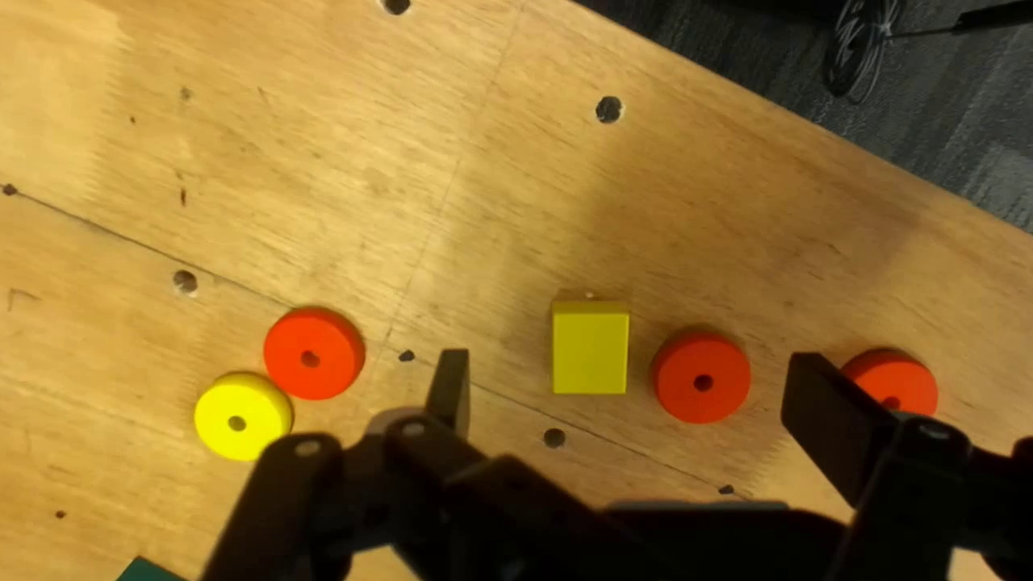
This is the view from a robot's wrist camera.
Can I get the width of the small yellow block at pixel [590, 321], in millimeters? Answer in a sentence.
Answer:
The small yellow block at pixel [590, 321] measures 27 millimeters across.
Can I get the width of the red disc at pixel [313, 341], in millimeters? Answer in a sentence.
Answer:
The red disc at pixel [313, 341] measures 37 millimeters across.
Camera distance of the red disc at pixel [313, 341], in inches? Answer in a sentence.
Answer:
In camera coordinates, the red disc at pixel [313, 341] has a depth of 8.9 inches.
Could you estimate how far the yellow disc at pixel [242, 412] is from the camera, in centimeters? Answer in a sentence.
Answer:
The z-distance from the camera to the yellow disc at pixel [242, 412] is 23.6 centimeters.
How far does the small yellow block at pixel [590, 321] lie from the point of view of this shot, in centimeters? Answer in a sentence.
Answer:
The estimated depth of the small yellow block at pixel [590, 321] from the camera is 21.2 centimeters.
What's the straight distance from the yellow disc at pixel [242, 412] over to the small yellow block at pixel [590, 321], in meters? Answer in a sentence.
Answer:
Going straight from the yellow disc at pixel [242, 412] to the small yellow block at pixel [590, 321] covers 0.143 meters.
